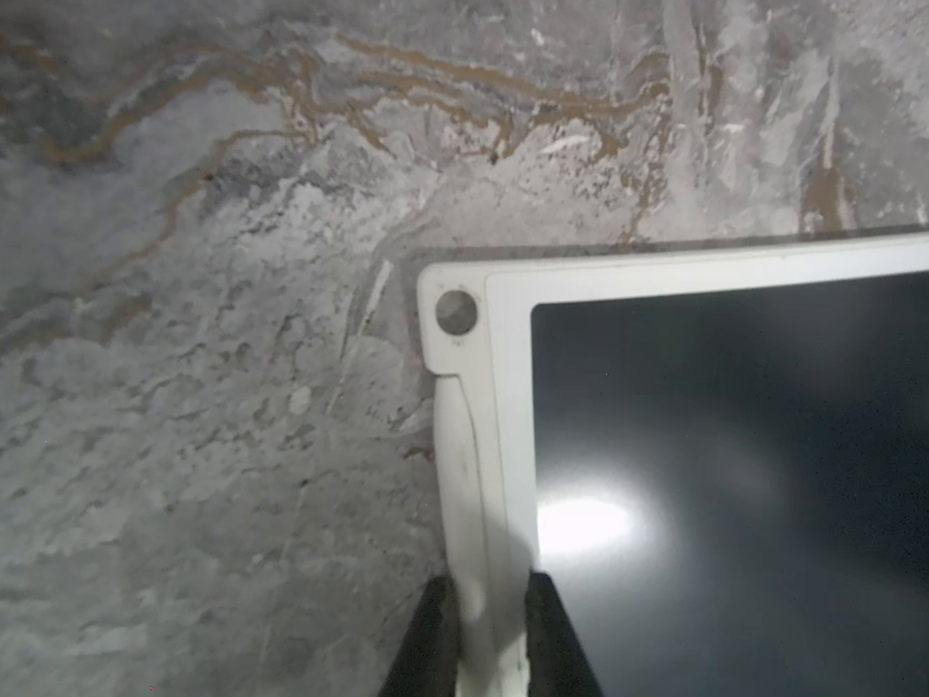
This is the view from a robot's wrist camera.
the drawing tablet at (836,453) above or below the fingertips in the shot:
Above.
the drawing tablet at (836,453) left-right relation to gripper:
Right.
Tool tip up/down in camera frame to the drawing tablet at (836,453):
Up.
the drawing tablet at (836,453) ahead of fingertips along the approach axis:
1.7 centimetres.
